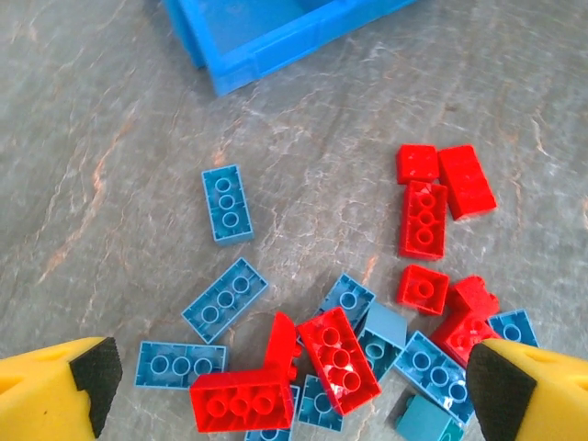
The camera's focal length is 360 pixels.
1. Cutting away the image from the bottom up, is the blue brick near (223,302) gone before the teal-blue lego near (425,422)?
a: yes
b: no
b
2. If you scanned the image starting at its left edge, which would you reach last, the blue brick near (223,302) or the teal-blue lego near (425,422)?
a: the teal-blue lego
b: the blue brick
a
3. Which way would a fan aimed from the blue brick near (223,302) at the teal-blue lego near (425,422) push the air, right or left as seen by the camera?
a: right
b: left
a
